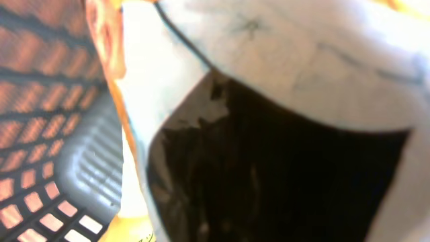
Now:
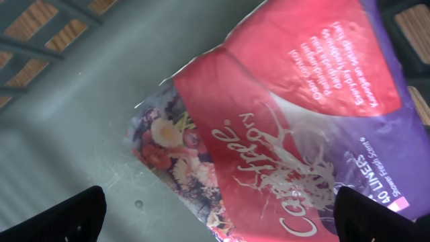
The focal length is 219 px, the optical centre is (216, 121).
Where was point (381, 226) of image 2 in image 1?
on the gripper
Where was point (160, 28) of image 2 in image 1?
out of view
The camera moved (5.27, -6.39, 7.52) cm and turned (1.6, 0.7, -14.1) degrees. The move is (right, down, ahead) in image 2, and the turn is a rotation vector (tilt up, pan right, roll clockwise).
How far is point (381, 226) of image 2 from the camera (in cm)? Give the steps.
Same point in image 1: it moves with the camera, so can't triangulate
Depth ≈ 6.4 cm
